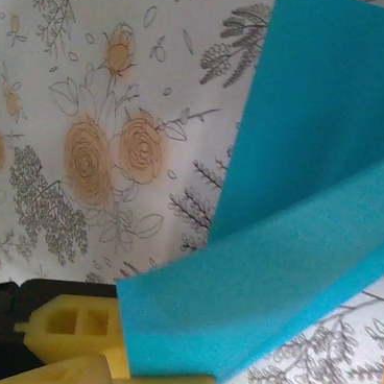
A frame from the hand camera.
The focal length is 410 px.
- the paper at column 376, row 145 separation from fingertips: 6.3 centimetres
